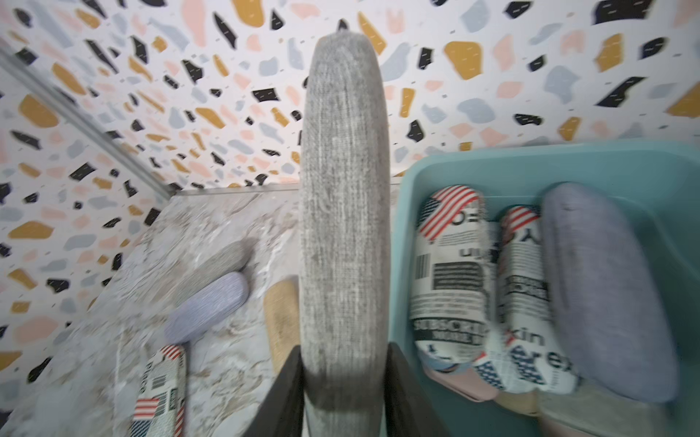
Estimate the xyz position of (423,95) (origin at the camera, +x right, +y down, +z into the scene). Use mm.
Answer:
(128, -184, 398)

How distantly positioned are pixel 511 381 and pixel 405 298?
4.31 inches

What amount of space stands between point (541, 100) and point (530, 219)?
22.7cm

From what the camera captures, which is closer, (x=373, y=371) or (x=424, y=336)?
(x=373, y=371)

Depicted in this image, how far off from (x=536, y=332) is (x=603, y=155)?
0.15 meters

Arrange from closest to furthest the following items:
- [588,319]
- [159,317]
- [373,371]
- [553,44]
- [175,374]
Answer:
1. [373,371]
2. [588,319]
3. [553,44]
4. [175,374]
5. [159,317]

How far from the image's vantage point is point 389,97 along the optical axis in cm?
41.3

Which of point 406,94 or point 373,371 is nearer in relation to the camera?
point 373,371

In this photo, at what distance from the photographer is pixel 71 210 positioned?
608 millimetres

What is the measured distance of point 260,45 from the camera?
1.306 feet

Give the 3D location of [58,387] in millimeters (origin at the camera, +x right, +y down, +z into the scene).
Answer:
(-557, 308, 476)

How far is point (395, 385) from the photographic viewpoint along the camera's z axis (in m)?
0.07

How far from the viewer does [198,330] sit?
0.42 metres

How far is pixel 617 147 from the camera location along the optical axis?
0.20m

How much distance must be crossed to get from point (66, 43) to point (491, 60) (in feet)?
2.48

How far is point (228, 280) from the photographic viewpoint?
0.45 meters

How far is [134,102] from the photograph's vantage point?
0.55 metres

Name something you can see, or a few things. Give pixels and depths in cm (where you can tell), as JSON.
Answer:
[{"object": "storage box", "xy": [493, 161], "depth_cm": 24.0}, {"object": "lilac-grey case", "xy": [607, 287], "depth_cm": 16.7}, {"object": "pink case", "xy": [461, 389], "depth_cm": 23.2}, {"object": "grey case", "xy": [344, 181]}]
